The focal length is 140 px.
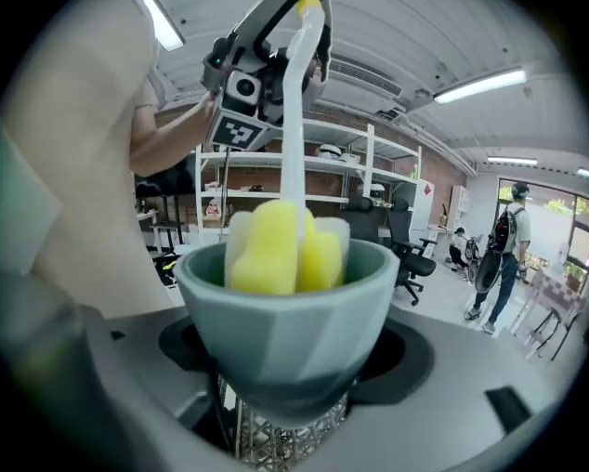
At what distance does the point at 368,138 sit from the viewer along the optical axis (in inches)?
54.84

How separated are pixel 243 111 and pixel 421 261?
6.435 feet

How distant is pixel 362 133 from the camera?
4.488 feet

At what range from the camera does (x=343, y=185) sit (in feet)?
7.093

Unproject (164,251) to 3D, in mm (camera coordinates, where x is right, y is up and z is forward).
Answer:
(-2349, -290, 2000)

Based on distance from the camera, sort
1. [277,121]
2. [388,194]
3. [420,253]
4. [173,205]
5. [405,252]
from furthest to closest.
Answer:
1. [388,194]
2. [173,205]
3. [420,253]
4. [405,252]
5. [277,121]

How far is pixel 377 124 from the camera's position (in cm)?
192.3

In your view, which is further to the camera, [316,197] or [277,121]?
[316,197]

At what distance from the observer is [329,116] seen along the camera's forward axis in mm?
1817

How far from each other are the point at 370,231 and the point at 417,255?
779 mm

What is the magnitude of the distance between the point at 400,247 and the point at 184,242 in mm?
3135

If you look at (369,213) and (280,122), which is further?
(369,213)

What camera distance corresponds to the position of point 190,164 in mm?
1412

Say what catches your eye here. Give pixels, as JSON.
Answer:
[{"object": "pale green faceted cup", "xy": [286, 319]}]

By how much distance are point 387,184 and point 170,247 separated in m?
3.909

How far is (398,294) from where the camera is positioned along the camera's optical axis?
1433 millimetres

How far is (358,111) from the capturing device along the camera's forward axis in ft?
5.553

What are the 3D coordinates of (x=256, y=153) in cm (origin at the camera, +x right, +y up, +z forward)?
(-39.2, 85.7, 130.8)
